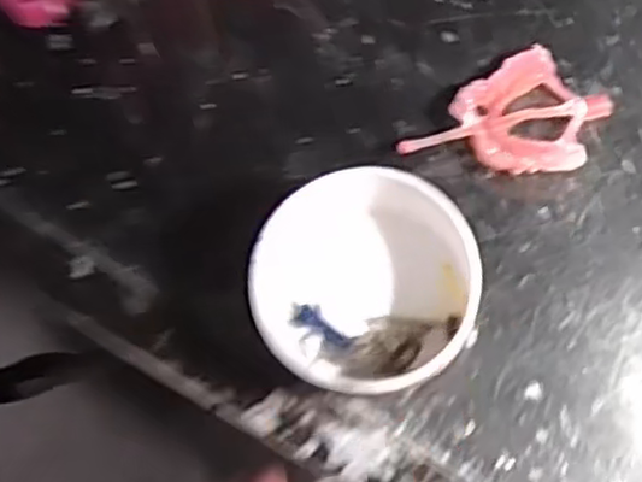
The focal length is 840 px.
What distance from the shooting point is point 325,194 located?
16.05 inches

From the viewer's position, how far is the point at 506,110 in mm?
410

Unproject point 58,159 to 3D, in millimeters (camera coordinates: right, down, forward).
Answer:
(-124, -37, 449)

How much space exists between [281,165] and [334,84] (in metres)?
0.05

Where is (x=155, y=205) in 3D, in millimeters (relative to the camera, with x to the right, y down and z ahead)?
(-76, -15, 433)

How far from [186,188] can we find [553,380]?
201 mm

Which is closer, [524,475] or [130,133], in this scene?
[524,475]

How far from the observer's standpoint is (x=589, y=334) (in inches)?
15.22

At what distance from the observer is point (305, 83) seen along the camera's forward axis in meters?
0.44

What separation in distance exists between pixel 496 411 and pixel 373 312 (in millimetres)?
75

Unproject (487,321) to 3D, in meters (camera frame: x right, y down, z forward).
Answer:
(0.082, 0.039, 0.400)

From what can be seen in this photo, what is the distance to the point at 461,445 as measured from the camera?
38.9cm

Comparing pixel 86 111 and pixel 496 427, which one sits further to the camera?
pixel 86 111

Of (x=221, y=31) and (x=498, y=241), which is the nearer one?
(x=498, y=241)

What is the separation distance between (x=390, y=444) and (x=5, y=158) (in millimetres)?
236

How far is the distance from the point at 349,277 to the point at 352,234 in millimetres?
21

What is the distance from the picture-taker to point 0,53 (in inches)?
18.21

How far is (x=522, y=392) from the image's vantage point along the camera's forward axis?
0.39m

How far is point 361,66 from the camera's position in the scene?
0.44 metres

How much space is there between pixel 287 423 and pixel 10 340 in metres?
0.59

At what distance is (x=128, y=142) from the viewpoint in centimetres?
44.5
